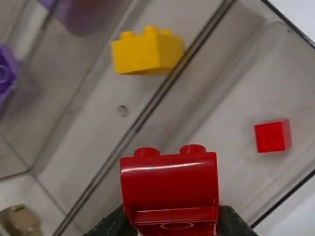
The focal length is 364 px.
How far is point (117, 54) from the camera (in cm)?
21.2
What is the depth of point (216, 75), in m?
0.224
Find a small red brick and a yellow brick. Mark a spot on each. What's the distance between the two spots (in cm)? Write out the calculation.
Small red brick: pixel (271, 136), depth ≈ 19.7 cm
Yellow brick: pixel (145, 48), depth ≈ 20.3 cm
Offset across the image ≈ 8.5 cm
Depth offset = 20.3 - 19.7 = 0.6 cm
Total distance = sqrt(offset across the image^2 + depth offset^2) = sqrt(8.5^2 + 0.6^2) = 8.5 cm
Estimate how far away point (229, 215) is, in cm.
12.7
